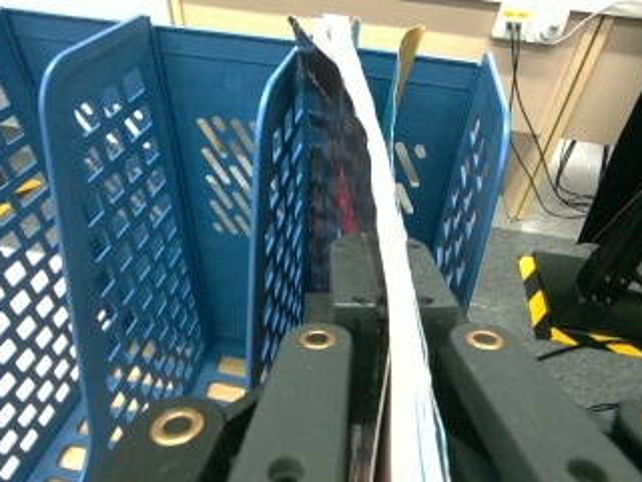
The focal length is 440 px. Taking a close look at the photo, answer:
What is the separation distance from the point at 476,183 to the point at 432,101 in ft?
0.218

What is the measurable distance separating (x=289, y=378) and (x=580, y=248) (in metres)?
1.720

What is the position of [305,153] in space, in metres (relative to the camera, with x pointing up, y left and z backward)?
(0.043, 0.007, -0.214)

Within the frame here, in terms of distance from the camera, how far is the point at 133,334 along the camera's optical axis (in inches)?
9.84

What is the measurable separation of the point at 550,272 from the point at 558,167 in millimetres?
459

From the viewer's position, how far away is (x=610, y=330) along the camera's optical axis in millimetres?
1172

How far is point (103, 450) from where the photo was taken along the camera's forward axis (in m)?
0.238

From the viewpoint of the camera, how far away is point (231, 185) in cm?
27.6

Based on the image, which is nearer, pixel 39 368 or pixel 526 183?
pixel 39 368

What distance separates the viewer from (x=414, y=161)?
0.240m

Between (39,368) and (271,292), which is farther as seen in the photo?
(39,368)

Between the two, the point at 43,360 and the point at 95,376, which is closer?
the point at 95,376

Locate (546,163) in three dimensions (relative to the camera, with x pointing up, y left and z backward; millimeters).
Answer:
(248, -724, -1367)

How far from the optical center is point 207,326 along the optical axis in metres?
0.363

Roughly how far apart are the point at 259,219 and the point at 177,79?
0.116 meters

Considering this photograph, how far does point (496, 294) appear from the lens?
133.5 centimetres

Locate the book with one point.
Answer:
(368,201)

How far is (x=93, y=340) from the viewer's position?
21.4cm
